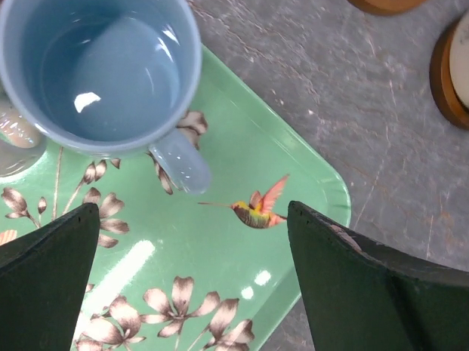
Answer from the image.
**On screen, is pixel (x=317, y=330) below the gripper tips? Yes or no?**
yes

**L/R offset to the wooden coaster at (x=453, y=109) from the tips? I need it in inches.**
right 9 inches

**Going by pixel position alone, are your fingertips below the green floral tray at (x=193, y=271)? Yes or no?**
no

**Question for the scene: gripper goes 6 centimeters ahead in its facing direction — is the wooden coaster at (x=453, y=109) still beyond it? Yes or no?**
yes

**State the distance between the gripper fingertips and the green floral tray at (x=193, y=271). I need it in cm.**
12 centimeters

